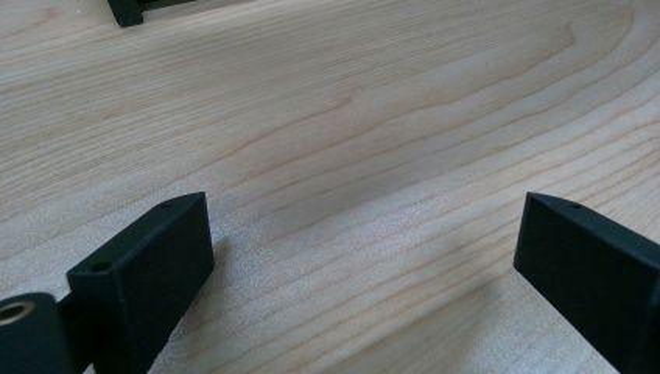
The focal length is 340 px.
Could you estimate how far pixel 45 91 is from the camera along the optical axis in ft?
0.467

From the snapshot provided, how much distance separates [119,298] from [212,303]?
5.7 cm

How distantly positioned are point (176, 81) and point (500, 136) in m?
0.155

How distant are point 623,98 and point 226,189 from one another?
0.220m

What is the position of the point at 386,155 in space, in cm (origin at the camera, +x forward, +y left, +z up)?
(15.0, -2.5, 1.4)

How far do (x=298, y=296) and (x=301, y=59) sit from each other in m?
0.115

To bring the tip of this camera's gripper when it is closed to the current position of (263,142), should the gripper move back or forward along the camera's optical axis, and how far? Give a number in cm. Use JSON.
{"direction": "forward", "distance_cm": 3.1}

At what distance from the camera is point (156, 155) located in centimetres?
13.6

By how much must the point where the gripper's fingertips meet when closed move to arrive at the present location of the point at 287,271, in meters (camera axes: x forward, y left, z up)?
(0.007, 0.025, -0.023)

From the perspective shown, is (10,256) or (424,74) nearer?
(10,256)

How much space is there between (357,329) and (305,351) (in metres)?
0.019

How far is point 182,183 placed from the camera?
13.2 cm

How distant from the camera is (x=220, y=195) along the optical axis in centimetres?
13.1

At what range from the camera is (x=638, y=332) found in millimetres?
63

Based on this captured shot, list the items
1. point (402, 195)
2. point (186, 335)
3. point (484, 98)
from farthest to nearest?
point (484, 98) → point (402, 195) → point (186, 335)

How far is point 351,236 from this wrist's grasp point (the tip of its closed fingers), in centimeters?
2.0

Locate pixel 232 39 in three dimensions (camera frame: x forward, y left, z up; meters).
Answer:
(0.170, 0.049, 0.075)

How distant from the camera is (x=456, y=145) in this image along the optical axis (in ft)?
0.517

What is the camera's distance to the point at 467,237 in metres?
0.136

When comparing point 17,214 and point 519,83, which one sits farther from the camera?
point 519,83

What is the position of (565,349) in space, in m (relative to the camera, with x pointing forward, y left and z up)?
(0.119, -0.084, -0.058)

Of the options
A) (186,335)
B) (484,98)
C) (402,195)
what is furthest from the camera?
(484,98)

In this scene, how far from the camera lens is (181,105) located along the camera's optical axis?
0.148 meters

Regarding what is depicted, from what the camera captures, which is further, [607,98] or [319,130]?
[607,98]

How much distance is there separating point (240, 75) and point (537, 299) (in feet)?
0.518

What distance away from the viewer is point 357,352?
111 mm

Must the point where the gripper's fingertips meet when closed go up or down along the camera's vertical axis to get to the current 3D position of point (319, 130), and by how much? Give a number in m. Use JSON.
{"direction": "up", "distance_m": 0.033}
